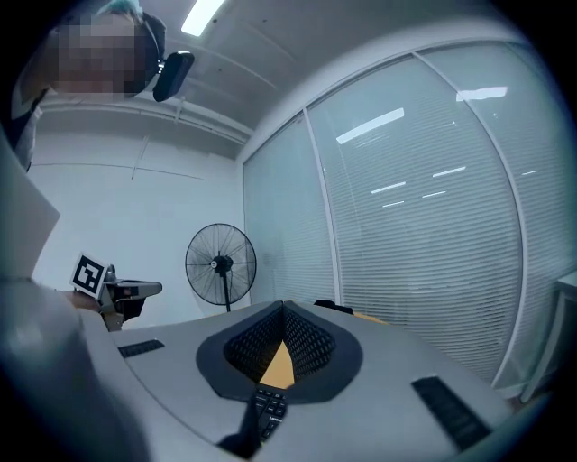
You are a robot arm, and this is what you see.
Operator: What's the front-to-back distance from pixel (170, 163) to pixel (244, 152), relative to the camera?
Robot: 0.461 meters
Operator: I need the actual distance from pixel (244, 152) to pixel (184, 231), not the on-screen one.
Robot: 1.204 meters
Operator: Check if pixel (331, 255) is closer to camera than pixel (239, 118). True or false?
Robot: True
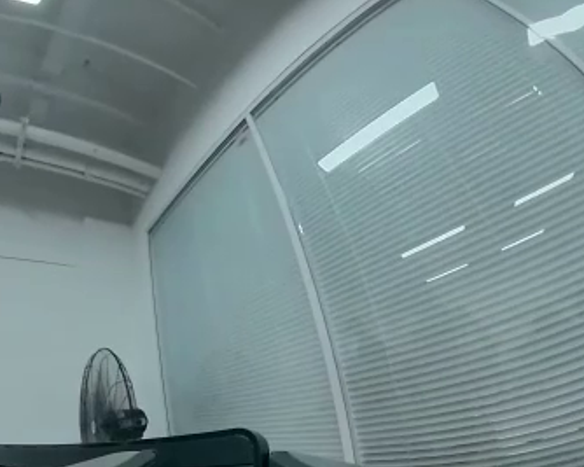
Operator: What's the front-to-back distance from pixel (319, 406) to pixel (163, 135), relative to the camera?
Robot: 1.074 meters
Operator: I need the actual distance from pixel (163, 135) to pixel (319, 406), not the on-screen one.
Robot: 1.909 meters
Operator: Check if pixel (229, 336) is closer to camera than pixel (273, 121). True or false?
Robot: True
